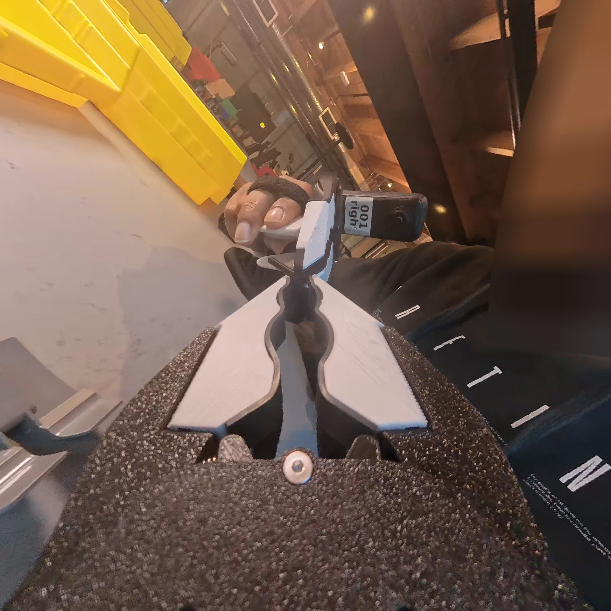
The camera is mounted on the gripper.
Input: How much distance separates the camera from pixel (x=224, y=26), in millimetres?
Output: I'd estimate 4033 millimetres.
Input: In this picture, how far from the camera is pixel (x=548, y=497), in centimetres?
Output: About 18.3 centimetres from the camera.
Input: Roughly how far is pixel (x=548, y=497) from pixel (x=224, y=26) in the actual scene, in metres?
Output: approx 6.119 metres
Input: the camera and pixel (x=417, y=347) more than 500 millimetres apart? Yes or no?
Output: No
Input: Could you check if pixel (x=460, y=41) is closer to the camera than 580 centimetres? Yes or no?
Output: Yes
